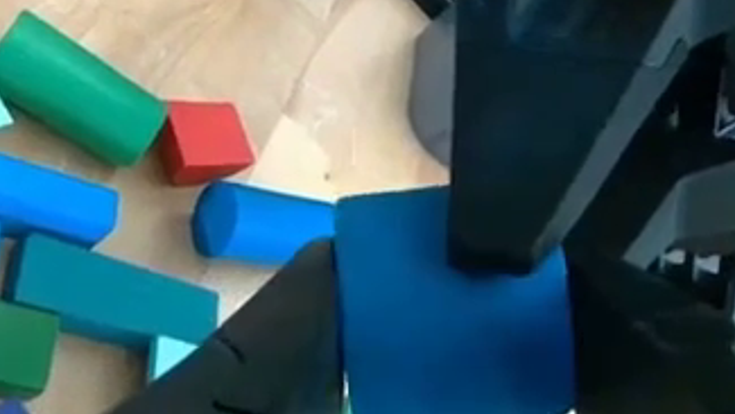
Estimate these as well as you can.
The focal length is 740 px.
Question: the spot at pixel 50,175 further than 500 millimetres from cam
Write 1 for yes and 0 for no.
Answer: 0

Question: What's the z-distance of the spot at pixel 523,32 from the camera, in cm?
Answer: 11.1 centimetres

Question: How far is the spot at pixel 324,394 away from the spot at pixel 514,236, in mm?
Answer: 30 millimetres

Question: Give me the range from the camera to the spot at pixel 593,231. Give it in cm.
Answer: 12.9 centimetres

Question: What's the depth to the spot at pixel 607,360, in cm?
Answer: 8.1 centimetres

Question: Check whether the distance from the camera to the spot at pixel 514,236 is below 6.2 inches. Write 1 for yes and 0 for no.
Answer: 1

